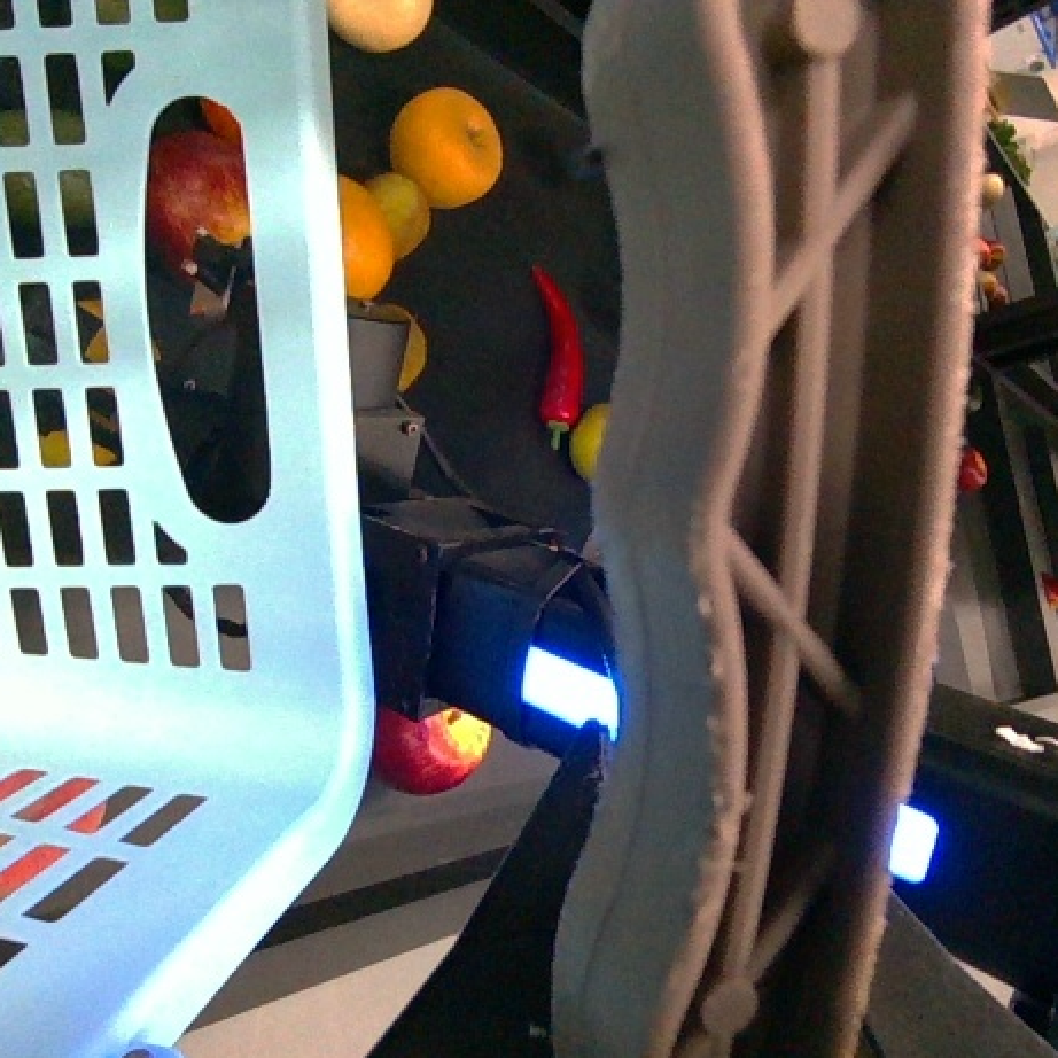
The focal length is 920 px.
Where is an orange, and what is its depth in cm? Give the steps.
Location: (446, 136)
Endpoints: (406, 105), (490, 189)
Apparent span = √((490 − 406)² + (189 − 105)²) = 119 px
True span ≈ 8.0 cm
Distance = focal length × true span ÷ apparent span = 920 × 8.0 ÷ 119 = 61.8 cm
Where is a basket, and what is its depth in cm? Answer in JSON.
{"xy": [109, 685], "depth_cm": 24.3}
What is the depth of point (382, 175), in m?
0.63
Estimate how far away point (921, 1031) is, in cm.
6.3
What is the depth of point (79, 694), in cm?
24.2
